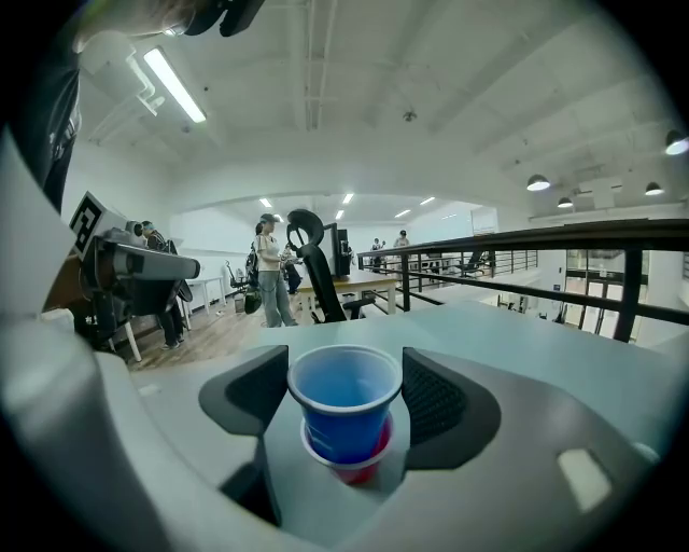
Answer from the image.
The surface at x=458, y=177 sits 3.06 m from the camera.
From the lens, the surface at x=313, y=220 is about 0.59 m away.
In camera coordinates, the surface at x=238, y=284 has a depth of 4.67 m.
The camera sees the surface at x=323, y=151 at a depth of 2.57 m.
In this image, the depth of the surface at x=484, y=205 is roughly 3.35 m.
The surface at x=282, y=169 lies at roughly 2.52 m from the camera.
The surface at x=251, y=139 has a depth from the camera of 2.28 m.
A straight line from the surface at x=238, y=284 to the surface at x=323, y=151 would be 4.48 m long.
